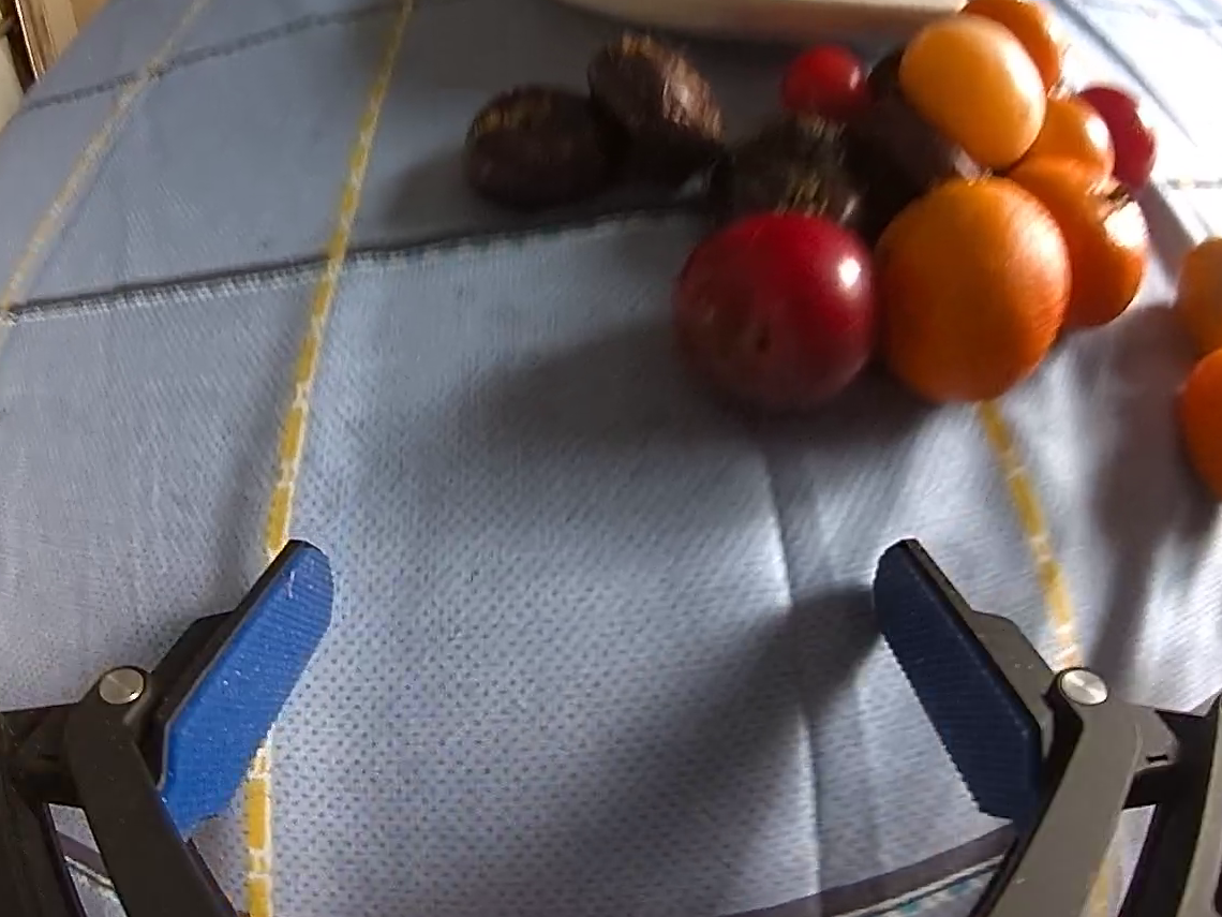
If x increases rightward in the image, is the image x of the large orange at (x=974, y=285) minus the image x of the red plum positive or negative?
a) negative
b) positive
Answer:
b)
Drawing a vertical line through the large orange at (x=974, y=285), how many of the red plum and the large orange at (x=974, y=285) lie strictly to its left in the picture: none or one?
a) none
b) one
Answer:
b)
